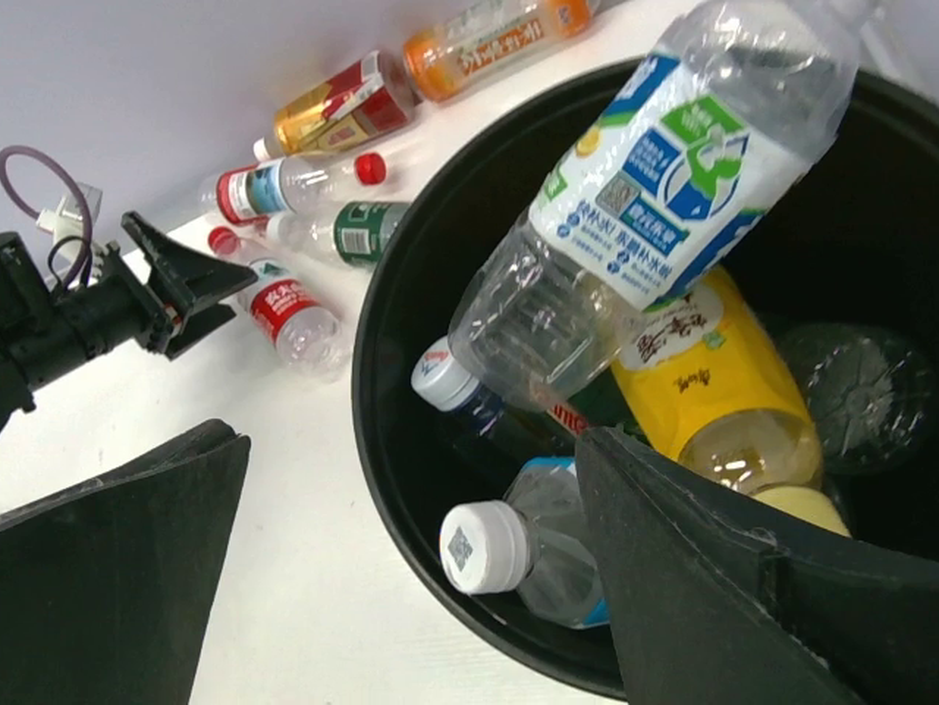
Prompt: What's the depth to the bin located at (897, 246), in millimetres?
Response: 241

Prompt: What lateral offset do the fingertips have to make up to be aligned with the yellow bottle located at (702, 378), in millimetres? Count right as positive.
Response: 102

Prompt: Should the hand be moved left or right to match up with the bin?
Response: right

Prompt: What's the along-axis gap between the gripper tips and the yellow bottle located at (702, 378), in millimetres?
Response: 54

